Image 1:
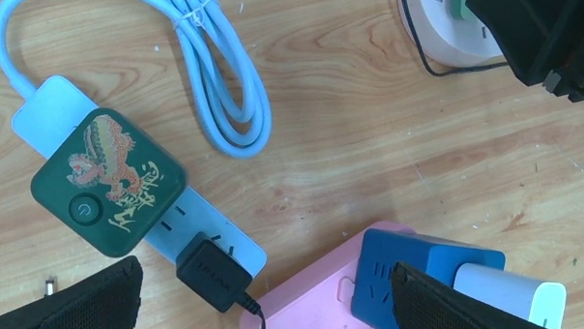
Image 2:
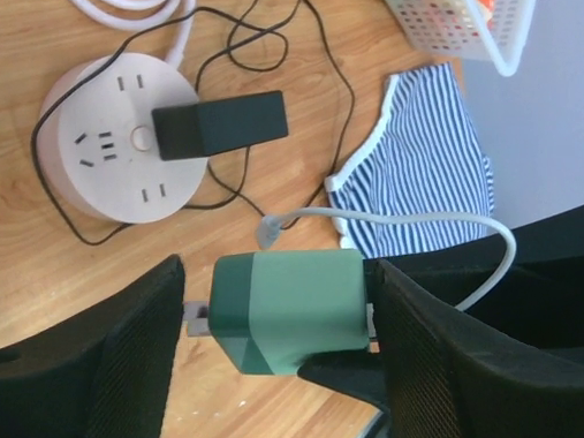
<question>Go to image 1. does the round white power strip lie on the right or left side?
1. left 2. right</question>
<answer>2.</answer>
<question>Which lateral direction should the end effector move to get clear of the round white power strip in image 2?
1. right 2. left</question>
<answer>1.</answer>
